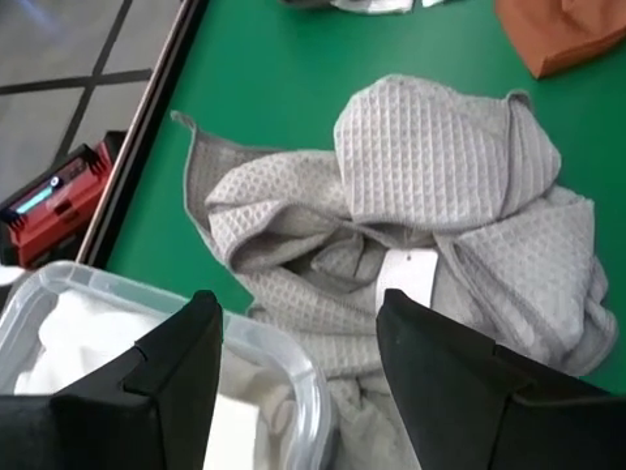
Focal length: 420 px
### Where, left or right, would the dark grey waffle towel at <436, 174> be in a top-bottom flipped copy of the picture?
right

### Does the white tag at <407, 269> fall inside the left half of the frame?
no

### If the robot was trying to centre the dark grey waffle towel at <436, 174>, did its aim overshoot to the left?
yes

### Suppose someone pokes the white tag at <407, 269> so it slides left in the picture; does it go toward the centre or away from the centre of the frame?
toward the centre

